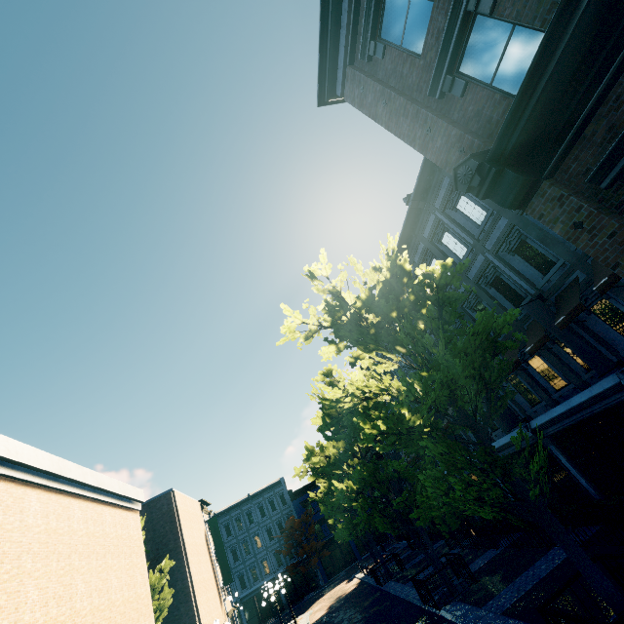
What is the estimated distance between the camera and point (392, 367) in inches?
359

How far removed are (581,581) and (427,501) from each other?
551 cm

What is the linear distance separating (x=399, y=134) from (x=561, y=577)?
1413cm

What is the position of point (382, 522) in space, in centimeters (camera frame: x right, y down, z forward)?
(319, 950, 1410)

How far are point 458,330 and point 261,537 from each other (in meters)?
47.4

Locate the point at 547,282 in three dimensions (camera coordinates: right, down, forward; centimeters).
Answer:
(805, -102, 1067)

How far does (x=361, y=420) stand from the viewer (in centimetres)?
816

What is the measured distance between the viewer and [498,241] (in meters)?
11.6

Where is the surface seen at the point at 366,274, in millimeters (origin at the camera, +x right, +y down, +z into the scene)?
(1719, -1193, 9914)

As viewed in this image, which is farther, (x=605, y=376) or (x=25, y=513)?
(x=605, y=376)

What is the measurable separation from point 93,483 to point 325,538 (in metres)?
39.6

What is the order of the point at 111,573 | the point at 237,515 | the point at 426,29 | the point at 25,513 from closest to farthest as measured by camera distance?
1. the point at 426,29
2. the point at 25,513
3. the point at 111,573
4. the point at 237,515

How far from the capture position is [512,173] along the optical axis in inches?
233

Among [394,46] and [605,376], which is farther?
[605,376]

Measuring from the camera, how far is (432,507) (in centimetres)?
777

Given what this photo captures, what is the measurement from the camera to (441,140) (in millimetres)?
7352

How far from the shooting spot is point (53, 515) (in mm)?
10242

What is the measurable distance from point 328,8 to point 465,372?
10.6m

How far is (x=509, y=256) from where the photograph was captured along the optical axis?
11.6m

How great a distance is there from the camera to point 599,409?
408 inches

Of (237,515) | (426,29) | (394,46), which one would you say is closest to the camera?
(426,29)

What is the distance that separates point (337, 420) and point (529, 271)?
36.5ft

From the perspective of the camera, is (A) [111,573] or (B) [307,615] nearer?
(A) [111,573]
